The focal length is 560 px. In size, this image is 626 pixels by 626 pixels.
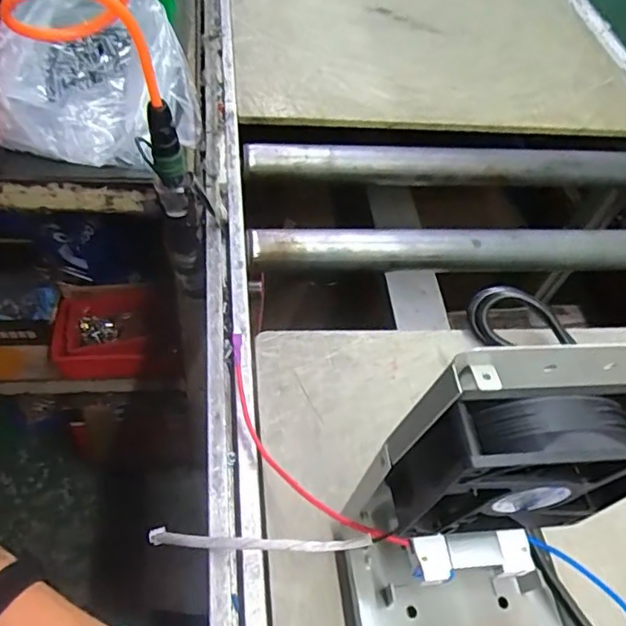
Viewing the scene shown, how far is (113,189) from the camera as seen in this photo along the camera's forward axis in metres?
0.596

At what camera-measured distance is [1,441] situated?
3.739 ft

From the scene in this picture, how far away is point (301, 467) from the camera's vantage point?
0.459m

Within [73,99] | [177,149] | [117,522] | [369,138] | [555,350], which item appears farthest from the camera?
[117,522]

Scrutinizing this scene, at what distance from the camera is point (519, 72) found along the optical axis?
840mm

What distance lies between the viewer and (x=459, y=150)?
0.766 meters

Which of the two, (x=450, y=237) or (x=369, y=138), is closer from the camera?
(x=450, y=237)

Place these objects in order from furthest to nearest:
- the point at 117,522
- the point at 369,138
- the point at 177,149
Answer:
the point at 117,522 > the point at 369,138 > the point at 177,149

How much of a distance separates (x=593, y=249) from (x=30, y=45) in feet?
2.308

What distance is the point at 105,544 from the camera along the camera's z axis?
1102 millimetres

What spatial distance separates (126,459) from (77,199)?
2.268 feet

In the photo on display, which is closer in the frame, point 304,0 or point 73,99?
point 73,99

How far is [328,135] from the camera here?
74.1cm

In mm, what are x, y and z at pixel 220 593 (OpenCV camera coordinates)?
(-66, 199, 392)

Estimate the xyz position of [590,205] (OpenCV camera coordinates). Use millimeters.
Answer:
(466, -181, 982)

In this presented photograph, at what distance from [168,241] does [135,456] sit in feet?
2.209

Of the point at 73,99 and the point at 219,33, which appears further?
the point at 219,33

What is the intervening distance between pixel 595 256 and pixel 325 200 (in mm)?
362

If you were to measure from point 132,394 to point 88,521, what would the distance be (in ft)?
1.217

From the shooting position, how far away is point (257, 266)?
641mm

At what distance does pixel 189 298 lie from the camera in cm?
73.3

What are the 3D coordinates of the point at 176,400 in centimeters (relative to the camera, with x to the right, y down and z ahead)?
(-23.5, 15.1, 94.9)

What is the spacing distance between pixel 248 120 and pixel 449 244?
0.297m
